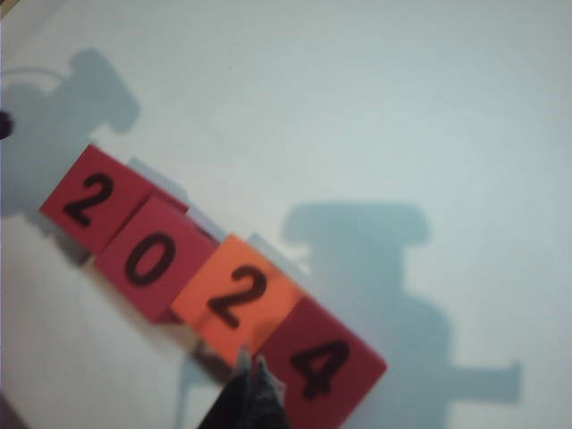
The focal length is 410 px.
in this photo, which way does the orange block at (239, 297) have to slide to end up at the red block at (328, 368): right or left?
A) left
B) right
B
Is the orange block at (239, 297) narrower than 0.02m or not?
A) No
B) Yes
A
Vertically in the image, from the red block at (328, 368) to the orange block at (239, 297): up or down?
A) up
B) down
A
